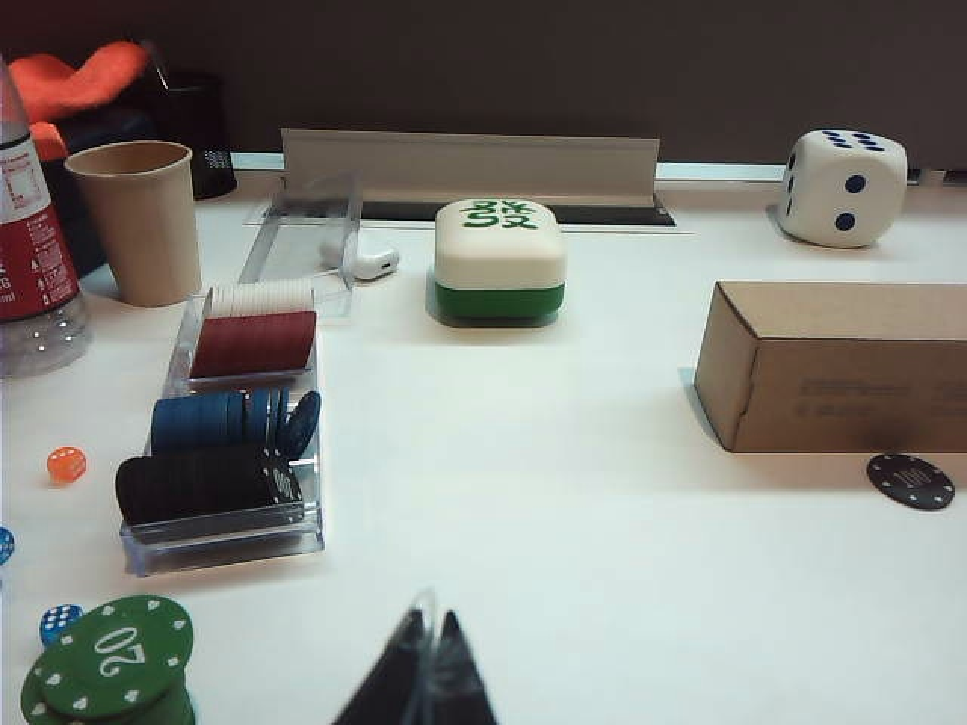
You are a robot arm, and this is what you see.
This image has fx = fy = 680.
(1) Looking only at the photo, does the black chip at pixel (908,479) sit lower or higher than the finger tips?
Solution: In the photo, the black chip at pixel (908,479) appears higher than the finger tips.
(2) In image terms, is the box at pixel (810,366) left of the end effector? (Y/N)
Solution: N
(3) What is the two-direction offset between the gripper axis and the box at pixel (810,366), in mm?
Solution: The in-plane displacement from the gripper axis to the box at pixel (810,366) amounts to 157mm right and 81mm down.
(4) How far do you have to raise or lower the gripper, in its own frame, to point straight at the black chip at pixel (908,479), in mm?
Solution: The up/down offset of the black chip at pixel (908,479) from the tool axis, in the end effector's frame, is 134mm down.
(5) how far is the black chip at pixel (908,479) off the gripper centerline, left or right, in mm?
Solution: Roughly 209mm right for the black chip at pixel (908,479).
